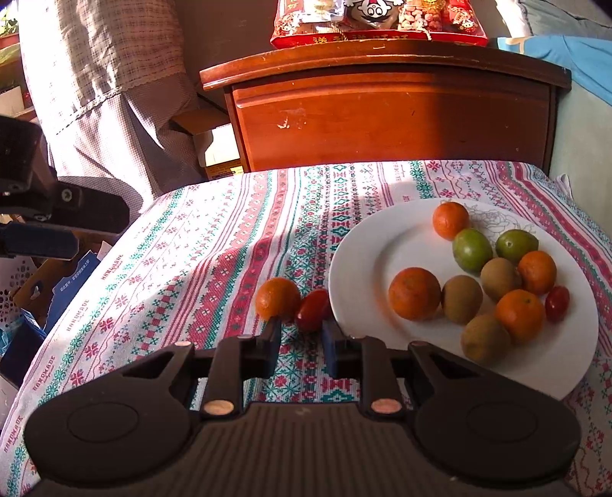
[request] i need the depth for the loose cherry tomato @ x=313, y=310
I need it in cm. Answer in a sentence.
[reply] The range from the camera to the loose cherry tomato @ x=313, y=310 is 16.5 cm.
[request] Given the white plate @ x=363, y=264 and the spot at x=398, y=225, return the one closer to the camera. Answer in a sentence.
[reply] Between the spot at x=398, y=225 and the white plate @ x=363, y=264, the nearer to the camera turns out to be the white plate @ x=363, y=264.
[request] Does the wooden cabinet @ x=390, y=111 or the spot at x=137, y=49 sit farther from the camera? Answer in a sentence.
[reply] Between the wooden cabinet @ x=390, y=111 and the spot at x=137, y=49, the more distant from the lens is the spot at x=137, y=49.
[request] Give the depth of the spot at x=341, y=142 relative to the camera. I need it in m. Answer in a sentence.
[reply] In this image, the depth of the spot at x=341, y=142 is roughly 0.337 m.
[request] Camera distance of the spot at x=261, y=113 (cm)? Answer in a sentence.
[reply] The spot at x=261, y=113 lies at roughly 33.0 cm from the camera.
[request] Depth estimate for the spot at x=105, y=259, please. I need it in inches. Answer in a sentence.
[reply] From where the picture was taken, the spot at x=105, y=259 is about 11.2 in away.
